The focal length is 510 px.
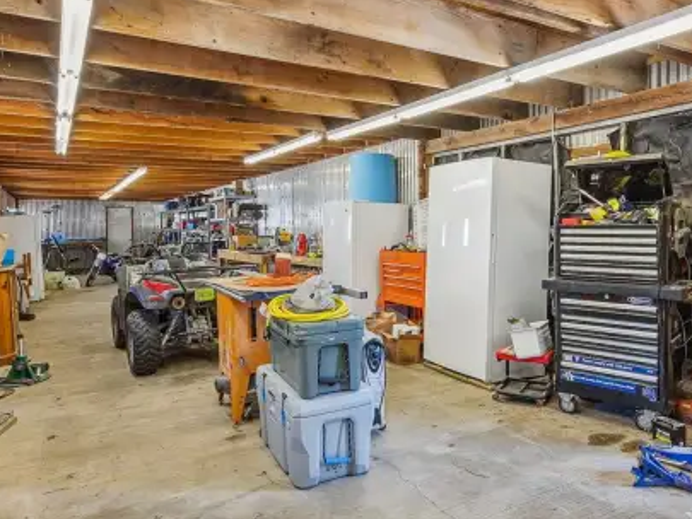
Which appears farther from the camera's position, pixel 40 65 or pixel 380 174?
pixel 380 174

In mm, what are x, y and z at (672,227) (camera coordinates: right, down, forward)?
(2327, -235, 3662)

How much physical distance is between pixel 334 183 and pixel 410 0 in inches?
205

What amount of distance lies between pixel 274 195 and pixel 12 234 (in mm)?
5124

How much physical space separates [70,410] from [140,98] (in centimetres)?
284

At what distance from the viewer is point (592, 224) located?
381 cm

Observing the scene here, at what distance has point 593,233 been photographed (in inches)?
150

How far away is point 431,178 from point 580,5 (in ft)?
8.19

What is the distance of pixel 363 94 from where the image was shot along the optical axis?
460 cm

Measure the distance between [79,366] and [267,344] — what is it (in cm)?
289

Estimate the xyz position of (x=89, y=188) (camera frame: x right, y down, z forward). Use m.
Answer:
(-6.60, -1.84, 12.77)

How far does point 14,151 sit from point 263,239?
4018mm

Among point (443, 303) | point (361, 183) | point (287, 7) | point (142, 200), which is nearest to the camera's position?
point (287, 7)

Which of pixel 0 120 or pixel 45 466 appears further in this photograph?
pixel 0 120

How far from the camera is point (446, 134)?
6287mm

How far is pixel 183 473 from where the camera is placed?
304cm

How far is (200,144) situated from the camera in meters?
7.03

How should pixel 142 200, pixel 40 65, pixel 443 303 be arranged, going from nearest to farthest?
pixel 40 65, pixel 443 303, pixel 142 200

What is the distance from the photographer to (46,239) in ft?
50.0

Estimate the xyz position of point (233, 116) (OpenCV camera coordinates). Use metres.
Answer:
(-1.18, -1.50, 5.18)

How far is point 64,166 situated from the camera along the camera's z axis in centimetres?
892

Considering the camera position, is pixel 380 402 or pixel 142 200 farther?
pixel 142 200

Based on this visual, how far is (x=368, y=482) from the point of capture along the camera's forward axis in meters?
2.94
